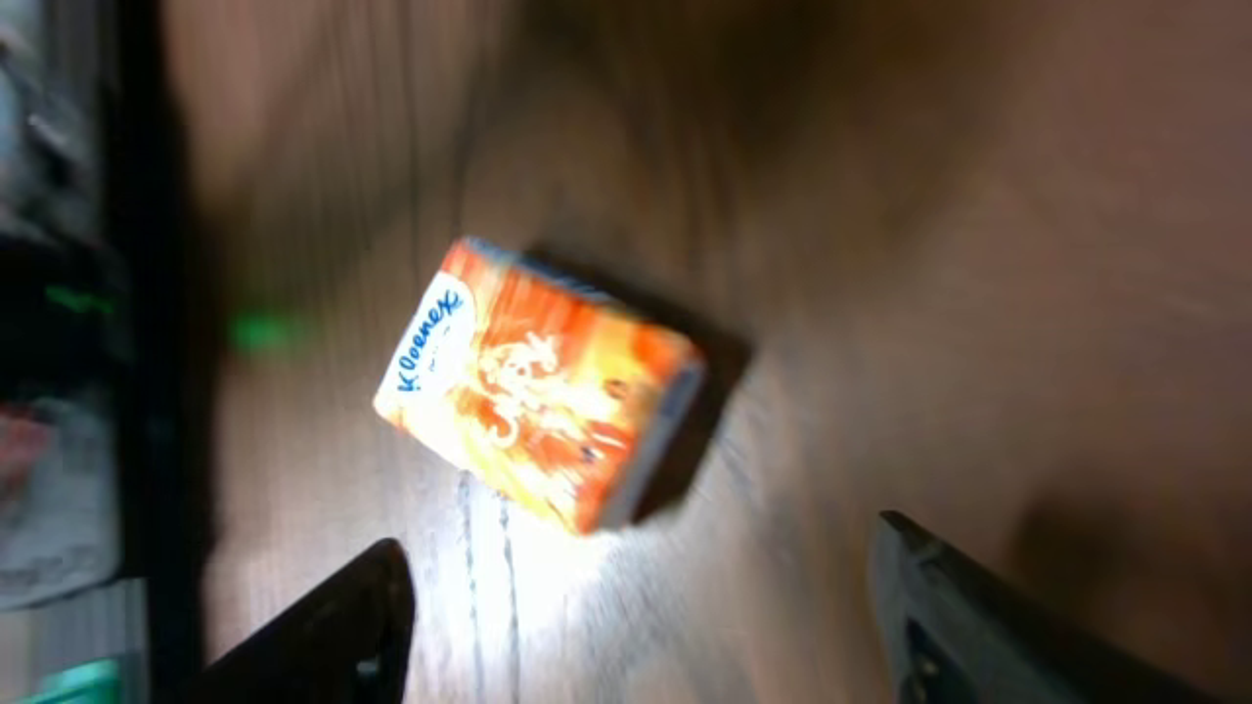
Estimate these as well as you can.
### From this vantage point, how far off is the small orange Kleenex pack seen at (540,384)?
15.3 centimetres.

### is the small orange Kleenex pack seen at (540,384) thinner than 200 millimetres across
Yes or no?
Yes.

